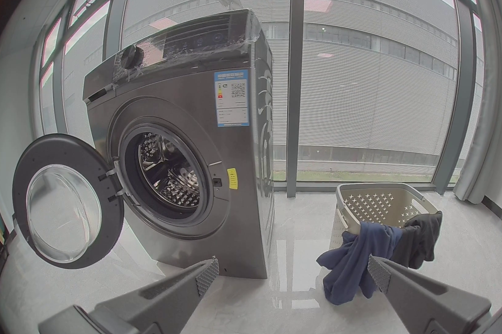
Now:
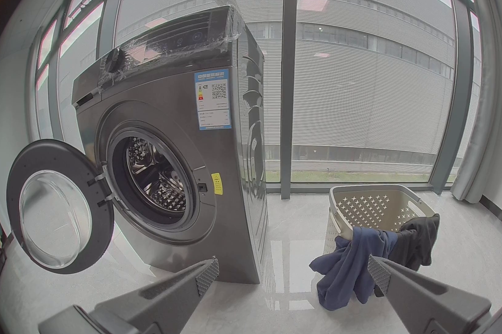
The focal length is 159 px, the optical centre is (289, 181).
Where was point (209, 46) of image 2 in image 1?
[229, 47]
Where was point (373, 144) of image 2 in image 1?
[377, 144]
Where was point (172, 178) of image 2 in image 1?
[181, 175]
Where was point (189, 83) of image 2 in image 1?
[208, 82]
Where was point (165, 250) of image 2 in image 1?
[172, 246]
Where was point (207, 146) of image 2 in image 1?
[224, 142]
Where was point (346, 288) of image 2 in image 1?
[353, 282]
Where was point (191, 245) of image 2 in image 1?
[201, 240]
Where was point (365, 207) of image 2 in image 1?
[370, 205]
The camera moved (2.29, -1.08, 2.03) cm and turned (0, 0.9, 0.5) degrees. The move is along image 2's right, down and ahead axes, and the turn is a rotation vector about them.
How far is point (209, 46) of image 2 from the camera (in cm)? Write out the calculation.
Same point in image 1: (229, 47)
Lens distortion: too large to triangulate
Depth by eye ≈ 20.2 cm
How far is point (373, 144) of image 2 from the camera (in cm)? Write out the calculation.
Same point in image 1: (377, 144)
Lens distortion: too large to triangulate
Depth by eye ≈ 114.6 cm
